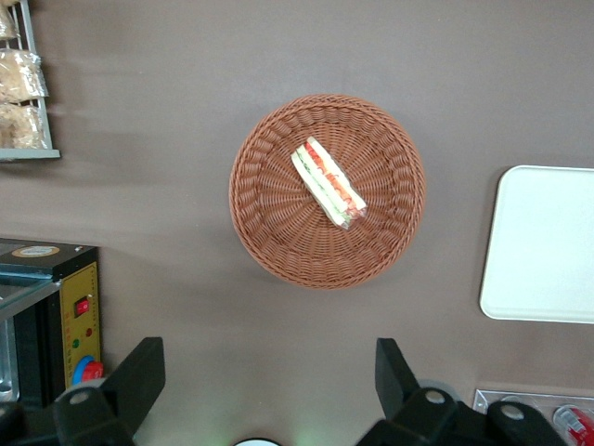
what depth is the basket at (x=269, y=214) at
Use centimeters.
59.0 cm

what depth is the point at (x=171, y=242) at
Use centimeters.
61.5 cm

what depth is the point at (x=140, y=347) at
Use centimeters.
13.5 cm

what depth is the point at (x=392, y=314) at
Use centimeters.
63.5 cm

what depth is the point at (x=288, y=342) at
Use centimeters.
65.0 cm

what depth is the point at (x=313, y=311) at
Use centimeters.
63.7 cm

